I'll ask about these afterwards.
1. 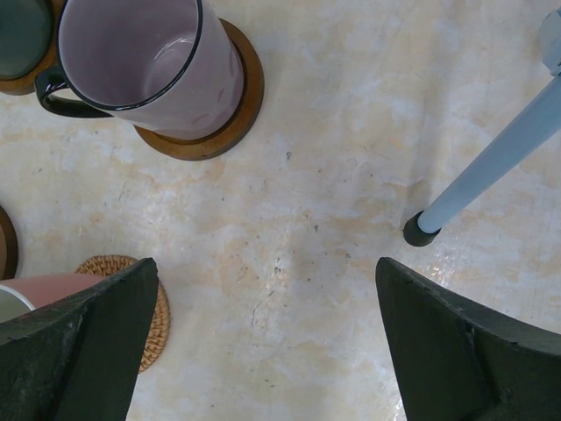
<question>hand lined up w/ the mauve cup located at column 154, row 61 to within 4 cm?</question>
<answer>No.</answer>
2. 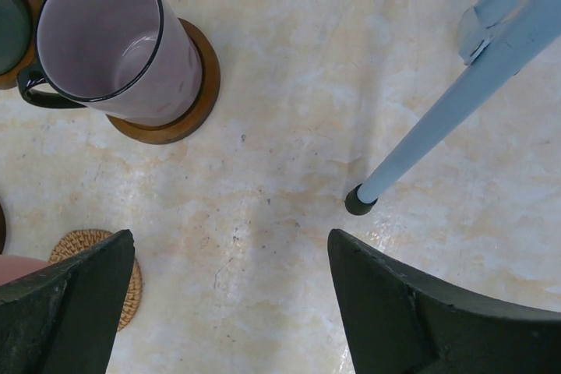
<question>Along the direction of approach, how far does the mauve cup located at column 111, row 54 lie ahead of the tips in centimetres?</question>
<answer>Approximately 18.1 cm.</answer>
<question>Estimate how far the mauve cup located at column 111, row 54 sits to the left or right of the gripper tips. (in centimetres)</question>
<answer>Left: 10.0 cm.</answer>
